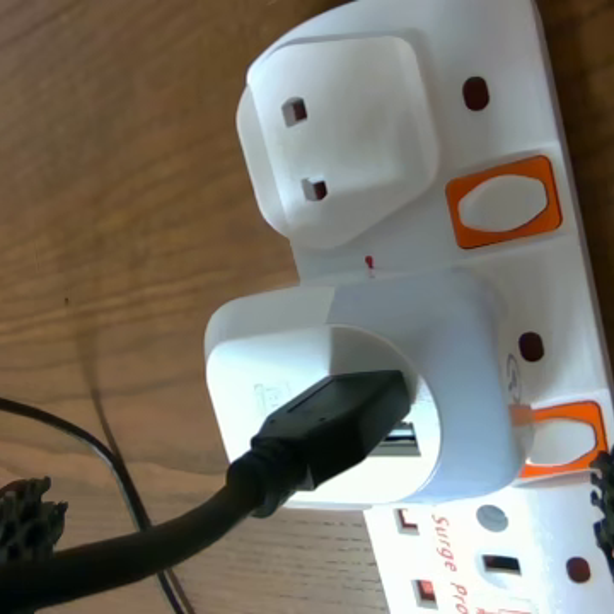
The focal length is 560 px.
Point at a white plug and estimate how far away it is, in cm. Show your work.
Position in the image: (335, 116)
Edges: (315, 41), (362, 230)
Size in pixels = sqrt((362 - 315)^2 + (230 - 41)^2) = 195 px
True size: about 4.3 cm
Depth = focal length * true size / size in pixels = 560 * 4.3 / 195 = 12.3 cm
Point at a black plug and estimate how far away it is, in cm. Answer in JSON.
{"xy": [324, 432], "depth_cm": 7.7}
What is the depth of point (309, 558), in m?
0.202
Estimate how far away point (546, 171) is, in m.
0.113
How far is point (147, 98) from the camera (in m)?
0.186
